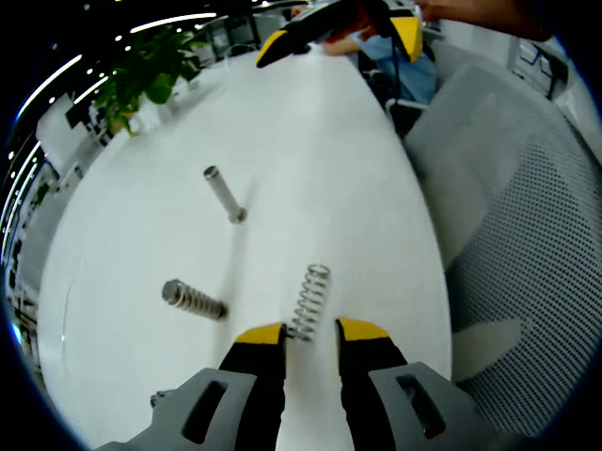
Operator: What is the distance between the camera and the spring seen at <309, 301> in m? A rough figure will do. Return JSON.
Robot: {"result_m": 0.13}
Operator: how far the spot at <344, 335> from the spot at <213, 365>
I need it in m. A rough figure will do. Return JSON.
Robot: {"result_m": 0.10}
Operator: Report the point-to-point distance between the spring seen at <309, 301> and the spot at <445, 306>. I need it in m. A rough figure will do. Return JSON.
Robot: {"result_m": 0.10}
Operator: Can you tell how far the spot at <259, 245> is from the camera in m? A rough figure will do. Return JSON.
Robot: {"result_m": 0.16}
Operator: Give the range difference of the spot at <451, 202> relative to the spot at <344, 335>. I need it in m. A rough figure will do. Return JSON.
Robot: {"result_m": 0.07}
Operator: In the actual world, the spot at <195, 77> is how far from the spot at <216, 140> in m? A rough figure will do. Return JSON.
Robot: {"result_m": 0.38}
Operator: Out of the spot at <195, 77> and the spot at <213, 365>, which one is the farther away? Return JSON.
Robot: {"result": "spot at <195, 77>"}
